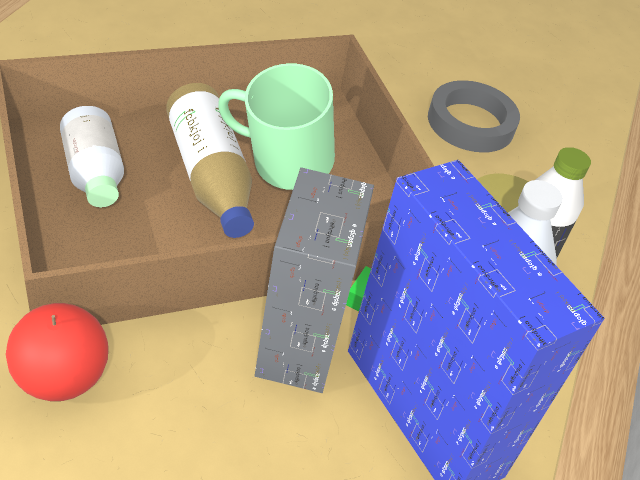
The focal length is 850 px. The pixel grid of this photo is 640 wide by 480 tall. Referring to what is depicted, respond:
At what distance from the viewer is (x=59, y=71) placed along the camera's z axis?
892 mm

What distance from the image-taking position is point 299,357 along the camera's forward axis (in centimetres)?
70.5

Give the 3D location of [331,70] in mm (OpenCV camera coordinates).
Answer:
(14, -203, 1014)

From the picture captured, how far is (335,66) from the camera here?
101.2cm

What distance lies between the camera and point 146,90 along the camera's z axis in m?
0.95

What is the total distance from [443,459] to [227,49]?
20.17 inches

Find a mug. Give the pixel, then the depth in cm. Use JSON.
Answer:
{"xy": [286, 107], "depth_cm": 88.5}

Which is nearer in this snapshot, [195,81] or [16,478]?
[16,478]

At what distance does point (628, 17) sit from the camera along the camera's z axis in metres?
1.27

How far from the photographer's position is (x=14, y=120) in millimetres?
915

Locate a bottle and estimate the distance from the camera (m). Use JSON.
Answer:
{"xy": [92, 154], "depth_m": 0.820}

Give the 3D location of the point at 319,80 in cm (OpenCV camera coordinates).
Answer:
(0.0, -15.7, 83.3)

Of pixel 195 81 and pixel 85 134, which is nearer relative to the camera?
pixel 85 134

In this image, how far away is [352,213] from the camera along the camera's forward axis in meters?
0.65

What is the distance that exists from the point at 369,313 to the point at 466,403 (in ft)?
0.42

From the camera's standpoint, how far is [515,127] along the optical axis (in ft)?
3.28

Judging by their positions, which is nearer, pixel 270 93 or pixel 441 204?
pixel 441 204

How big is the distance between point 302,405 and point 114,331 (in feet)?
0.59

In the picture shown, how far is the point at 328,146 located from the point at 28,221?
0.30m
